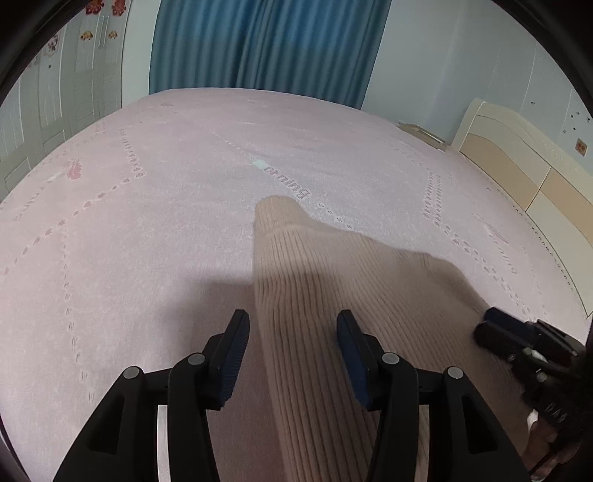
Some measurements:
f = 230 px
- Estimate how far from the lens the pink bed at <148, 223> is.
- 8.6 inches
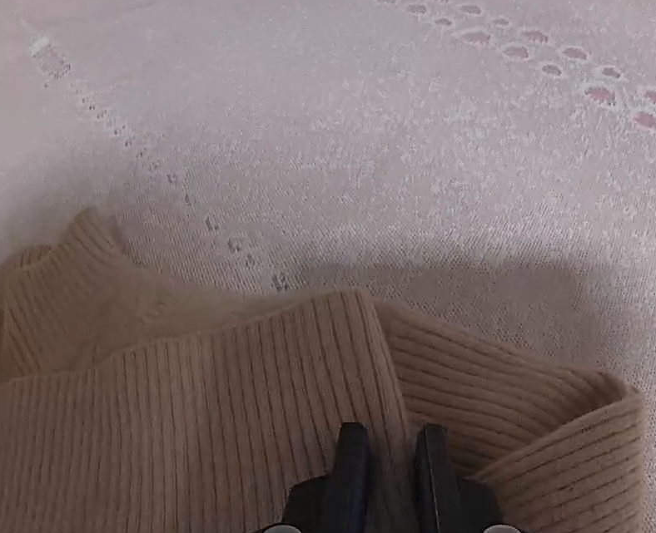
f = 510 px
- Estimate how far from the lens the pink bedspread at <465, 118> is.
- 8.1 inches
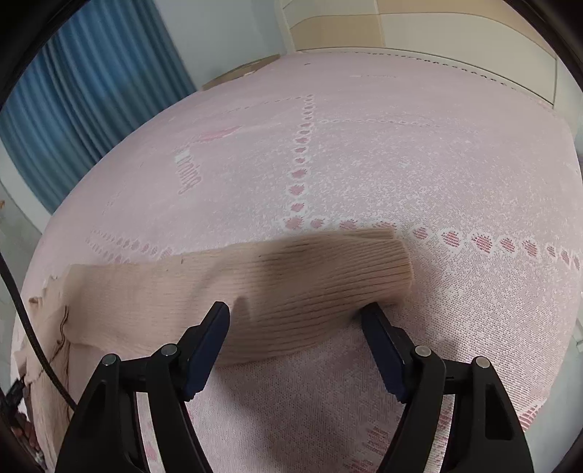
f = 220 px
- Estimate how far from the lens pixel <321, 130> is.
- 9.8 inches
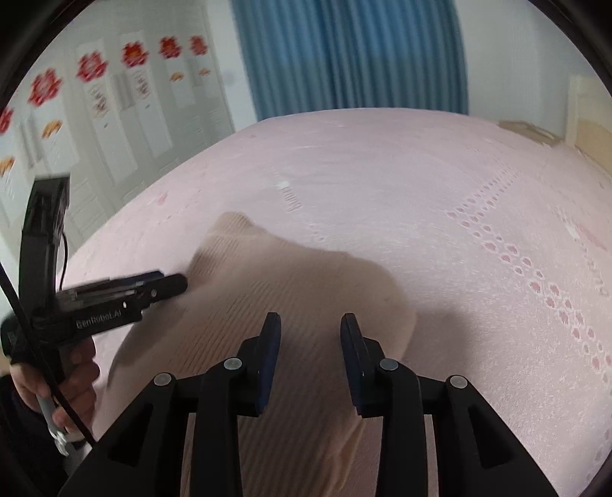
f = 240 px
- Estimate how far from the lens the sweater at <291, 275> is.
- 6.7 inches
